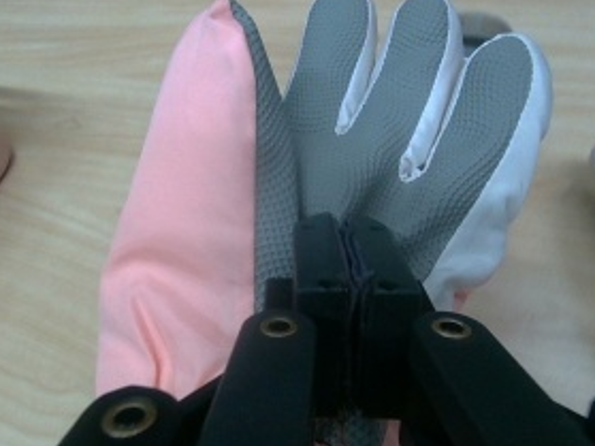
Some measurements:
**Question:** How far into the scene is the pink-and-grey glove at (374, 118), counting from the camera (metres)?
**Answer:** 0.145 m

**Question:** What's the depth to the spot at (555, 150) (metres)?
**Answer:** 0.228 m

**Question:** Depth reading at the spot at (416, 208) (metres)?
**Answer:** 0.122 m

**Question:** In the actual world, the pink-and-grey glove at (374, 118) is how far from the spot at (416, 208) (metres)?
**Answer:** 0.038 m

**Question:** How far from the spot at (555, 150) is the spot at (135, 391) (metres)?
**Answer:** 0.230 m

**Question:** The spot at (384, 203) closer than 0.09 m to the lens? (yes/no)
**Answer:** No

